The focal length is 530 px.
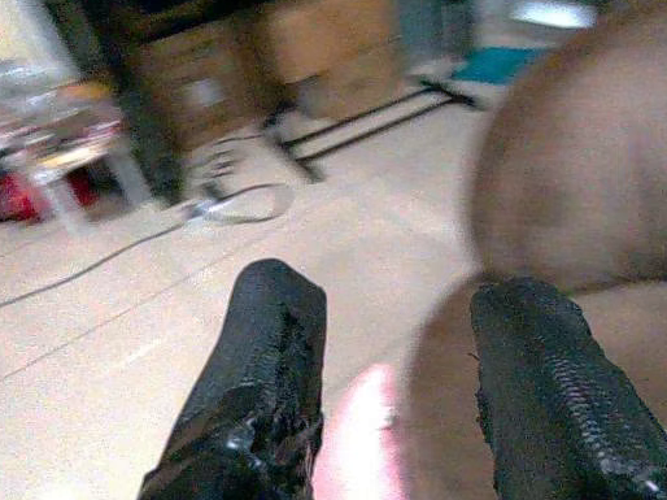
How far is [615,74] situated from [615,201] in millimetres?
133

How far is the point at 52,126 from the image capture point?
54.65 inches

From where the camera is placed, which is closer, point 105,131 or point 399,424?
point 399,424

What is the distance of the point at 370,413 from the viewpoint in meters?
0.616

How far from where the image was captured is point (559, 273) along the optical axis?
23.22 inches

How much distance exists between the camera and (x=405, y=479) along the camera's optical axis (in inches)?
21.24

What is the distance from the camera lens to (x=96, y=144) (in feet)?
4.693

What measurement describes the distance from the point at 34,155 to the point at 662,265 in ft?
4.745

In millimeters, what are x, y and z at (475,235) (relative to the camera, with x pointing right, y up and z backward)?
(172, 17, -630)

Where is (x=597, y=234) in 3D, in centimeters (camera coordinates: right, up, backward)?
(29.2, 1.7, -56.9)

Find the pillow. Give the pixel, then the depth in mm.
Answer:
(366,472), 563 mm

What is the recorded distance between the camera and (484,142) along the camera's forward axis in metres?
0.594

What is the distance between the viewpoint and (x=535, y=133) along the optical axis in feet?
1.812

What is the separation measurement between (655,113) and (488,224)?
0.204 m

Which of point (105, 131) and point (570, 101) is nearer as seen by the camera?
point (570, 101)

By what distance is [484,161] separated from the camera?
0.592 metres

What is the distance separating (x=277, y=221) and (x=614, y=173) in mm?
1021
